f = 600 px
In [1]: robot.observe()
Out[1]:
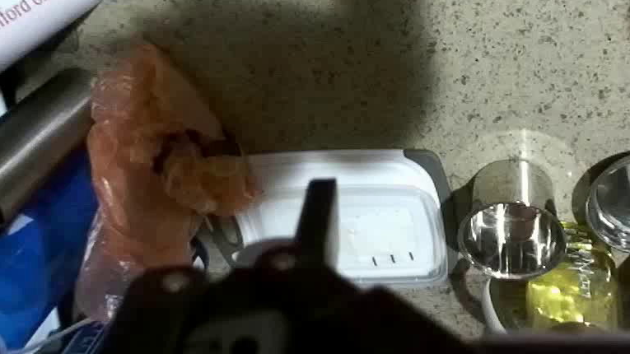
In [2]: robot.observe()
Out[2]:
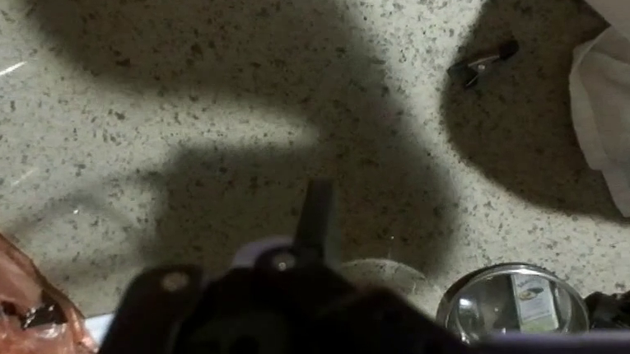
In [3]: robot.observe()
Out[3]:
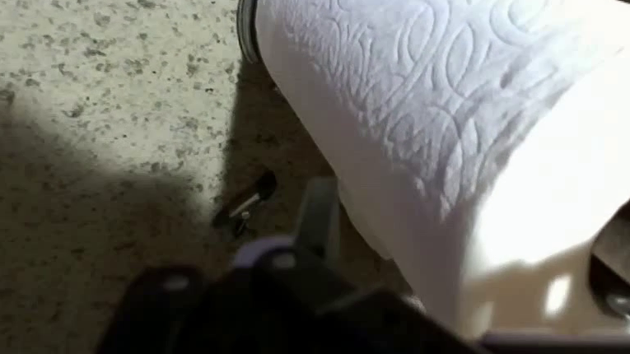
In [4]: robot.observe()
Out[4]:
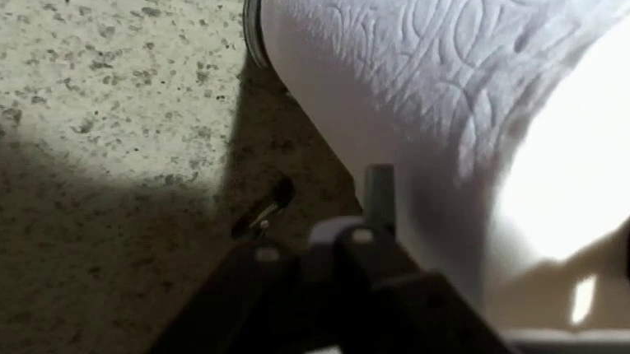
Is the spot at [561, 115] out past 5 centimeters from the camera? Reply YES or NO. YES.
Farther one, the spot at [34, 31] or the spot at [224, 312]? The spot at [34, 31].
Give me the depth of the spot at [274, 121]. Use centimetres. About 42.4 centimeters.
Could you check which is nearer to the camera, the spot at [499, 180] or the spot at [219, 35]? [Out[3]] The spot at [499, 180].
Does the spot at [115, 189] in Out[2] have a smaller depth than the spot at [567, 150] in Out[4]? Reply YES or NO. NO.
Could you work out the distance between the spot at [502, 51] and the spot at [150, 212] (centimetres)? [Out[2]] About 35.9 centimeters.
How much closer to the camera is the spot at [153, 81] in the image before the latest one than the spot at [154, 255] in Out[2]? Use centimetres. 21.9 centimeters.
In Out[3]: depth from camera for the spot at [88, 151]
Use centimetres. About 41.8 centimeters.
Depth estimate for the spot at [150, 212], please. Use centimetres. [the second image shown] About 60.2 centimeters.
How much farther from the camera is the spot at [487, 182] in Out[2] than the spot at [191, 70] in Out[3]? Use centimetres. 10.8 centimeters.
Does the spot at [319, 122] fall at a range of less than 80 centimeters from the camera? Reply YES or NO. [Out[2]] YES.
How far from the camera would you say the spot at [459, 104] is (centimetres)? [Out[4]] About 14.1 centimeters.
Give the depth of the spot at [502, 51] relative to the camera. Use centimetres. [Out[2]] About 45.3 centimeters.
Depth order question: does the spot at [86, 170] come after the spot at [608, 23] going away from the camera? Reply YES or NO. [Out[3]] YES.
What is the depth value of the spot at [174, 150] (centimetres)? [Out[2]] About 56.2 centimeters.
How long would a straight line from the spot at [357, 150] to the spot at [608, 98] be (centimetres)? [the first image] About 26.8 centimeters.
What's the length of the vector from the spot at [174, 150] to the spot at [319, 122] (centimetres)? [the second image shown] About 13.7 centimeters.
